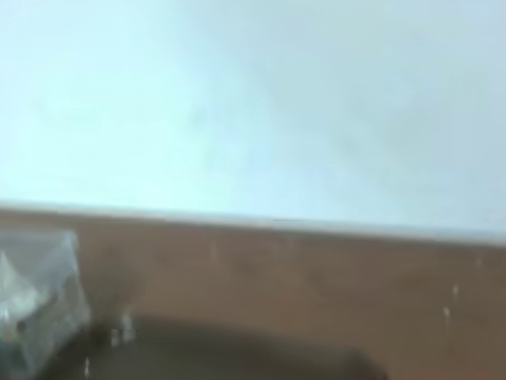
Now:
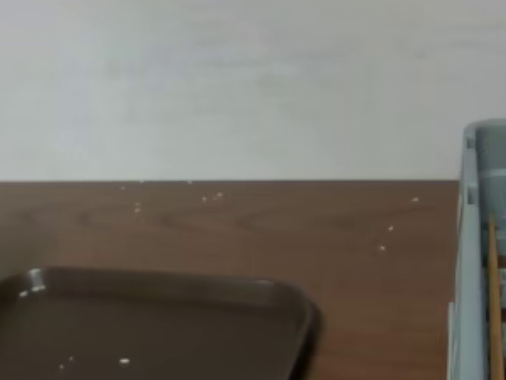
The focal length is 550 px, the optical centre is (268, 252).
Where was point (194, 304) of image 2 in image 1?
[272, 363]
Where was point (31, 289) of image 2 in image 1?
[122, 337]
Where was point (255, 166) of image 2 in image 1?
[326, 217]
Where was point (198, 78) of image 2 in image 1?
[277, 135]
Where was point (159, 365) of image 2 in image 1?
out of view
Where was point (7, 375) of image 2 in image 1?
out of view
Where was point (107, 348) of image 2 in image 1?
out of view
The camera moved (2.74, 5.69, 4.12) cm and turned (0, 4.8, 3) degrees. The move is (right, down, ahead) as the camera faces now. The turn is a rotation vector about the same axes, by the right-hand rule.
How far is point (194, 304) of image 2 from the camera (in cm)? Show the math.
Same point in image 1: (272, 363)
Lens distortion: small
With the camera's turn undone = (272, 363) rotated by (0, -4.8, -3) degrees = (232, 364)
Disparity in y = 364 - 304 = 60 px
Pixels from centre = 364 - 252 = 112 px
Depth = (focal length · move down - pixels from centre · move ahead) / disparity = (550 · 5.69 - 112 · 4.12) / 60 = (3129.5 - 461.44) / 60 = 2668.06 / 60 = 44.5 cm
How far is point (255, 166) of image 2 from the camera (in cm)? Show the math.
Same point in image 1: (326, 217)
Lens distortion: small
With the camera's turn undone = (326, 217) rotated by (0, -4.8, -3) degrees = (278, 215)
Disparity in y = 215 - 166 = 49 px
Pixels from centre = 215 - 252 = -37 px
Depth = (focal length · move down - pixels from centre · move ahead) / disparity = (550 · 5.69 - (-37) · 4.12) / 49 = (3129.5 - (-152.44)) / 49 = 3281.94 / 49 = 67.0 cm
